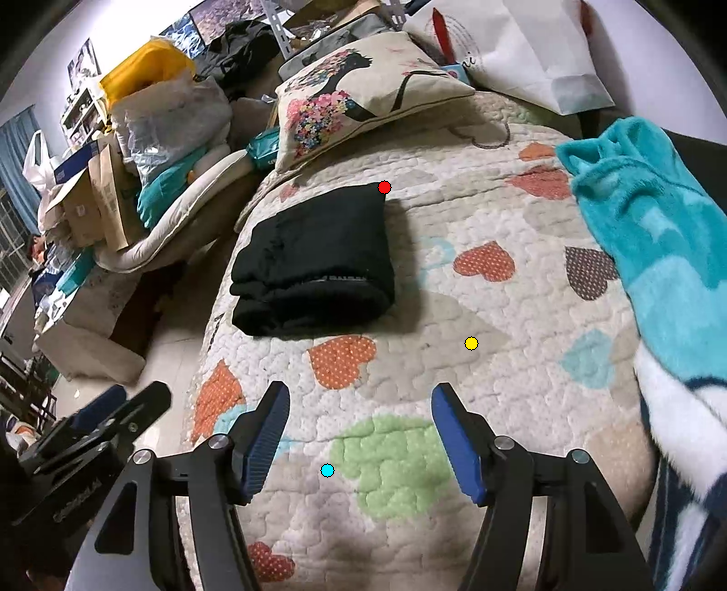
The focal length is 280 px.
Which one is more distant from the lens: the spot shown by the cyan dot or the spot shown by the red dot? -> the spot shown by the red dot
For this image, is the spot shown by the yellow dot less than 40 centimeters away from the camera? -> yes
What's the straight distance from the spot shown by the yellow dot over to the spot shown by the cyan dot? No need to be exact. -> 15 centimeters
